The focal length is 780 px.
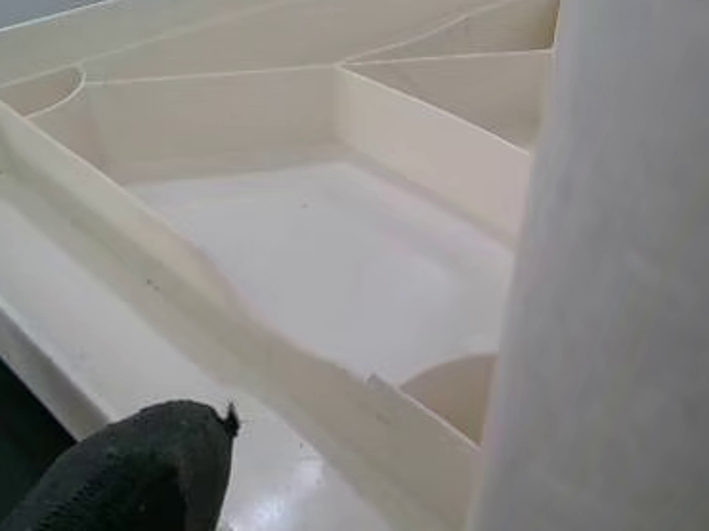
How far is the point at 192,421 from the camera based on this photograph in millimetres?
90

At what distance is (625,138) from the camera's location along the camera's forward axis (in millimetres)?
61

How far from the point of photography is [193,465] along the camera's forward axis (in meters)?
0.08

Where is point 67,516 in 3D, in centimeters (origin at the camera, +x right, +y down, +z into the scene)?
(-2.5, 2.2, 6.8)

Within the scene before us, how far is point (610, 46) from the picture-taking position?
6.1 centimetres

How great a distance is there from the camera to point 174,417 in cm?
8.9

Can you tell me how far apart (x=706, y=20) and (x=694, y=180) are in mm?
11

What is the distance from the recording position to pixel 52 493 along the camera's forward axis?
7.1 cm

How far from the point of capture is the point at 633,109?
0.06 meters

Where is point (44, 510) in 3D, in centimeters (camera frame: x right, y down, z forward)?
(-2.7, 2.2, 6.9)

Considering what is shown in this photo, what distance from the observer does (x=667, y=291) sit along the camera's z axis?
6.0 centimetres

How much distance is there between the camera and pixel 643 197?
0.199ft

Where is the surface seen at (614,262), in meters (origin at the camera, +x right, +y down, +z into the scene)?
(0.022, 0.000, 0.063)
